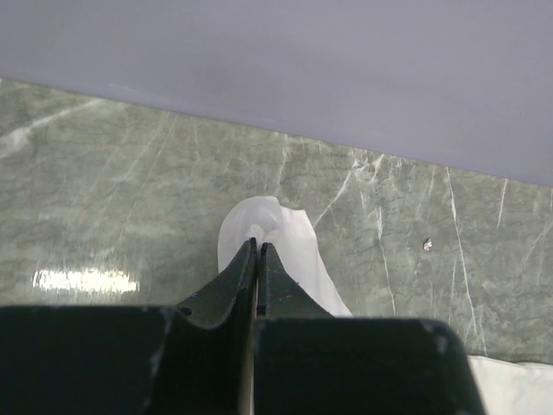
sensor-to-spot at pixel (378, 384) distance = 2.9 cm.
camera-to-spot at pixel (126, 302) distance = 24.8 cm.
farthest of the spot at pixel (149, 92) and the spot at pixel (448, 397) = The spot at pixel (149, 92).
